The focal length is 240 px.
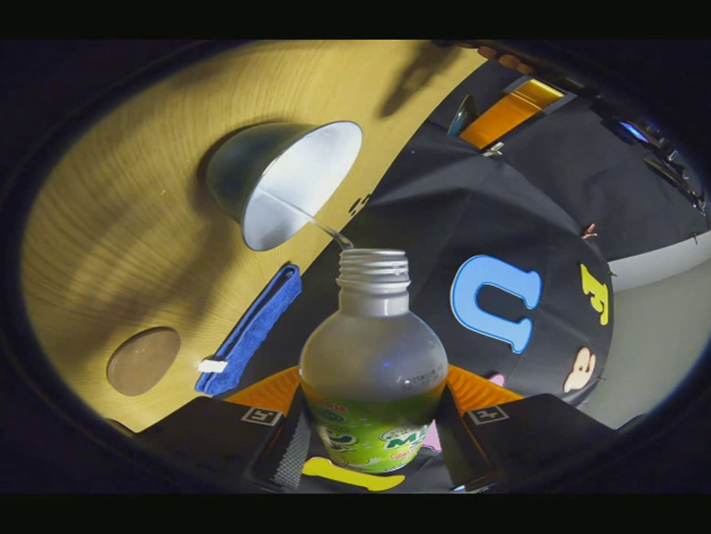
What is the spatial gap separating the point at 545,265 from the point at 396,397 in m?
0.66

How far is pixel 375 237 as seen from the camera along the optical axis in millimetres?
637

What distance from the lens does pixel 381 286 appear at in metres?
0.08

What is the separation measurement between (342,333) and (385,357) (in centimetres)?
1.9

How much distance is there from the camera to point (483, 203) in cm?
53.1

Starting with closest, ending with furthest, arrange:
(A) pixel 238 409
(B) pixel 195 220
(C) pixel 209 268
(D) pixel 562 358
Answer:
(A) pixel 238 409 < (B) pixel 195 220 < (C) pixel 209 268 < (D) pixel 562 358

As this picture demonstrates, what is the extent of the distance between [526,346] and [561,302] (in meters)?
0.18

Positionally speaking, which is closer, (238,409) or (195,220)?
(238,409)

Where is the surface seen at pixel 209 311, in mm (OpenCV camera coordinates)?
(-141, 46, 191)

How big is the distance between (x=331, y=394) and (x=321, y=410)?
0.63 inches

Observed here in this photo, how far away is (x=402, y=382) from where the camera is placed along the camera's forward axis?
0.07 m

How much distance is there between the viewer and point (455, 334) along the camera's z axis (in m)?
0.56

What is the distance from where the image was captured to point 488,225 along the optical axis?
0.54m

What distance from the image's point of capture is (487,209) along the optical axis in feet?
1.74

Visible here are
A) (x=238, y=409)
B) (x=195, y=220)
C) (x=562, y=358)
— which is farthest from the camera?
(x=562, y=358)

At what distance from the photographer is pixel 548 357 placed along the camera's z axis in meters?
0.48

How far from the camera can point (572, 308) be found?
469 millimetres

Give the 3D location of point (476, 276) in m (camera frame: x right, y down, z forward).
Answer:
(0.311, 0.026, 0.550)

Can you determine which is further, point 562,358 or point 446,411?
point 562,358

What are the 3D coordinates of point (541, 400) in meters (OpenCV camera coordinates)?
(0.070, 0.058, 0.054)

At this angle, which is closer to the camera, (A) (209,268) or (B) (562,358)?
(A) (209,268)

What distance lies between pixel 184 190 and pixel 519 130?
0.77m

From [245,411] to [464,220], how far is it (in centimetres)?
61.8
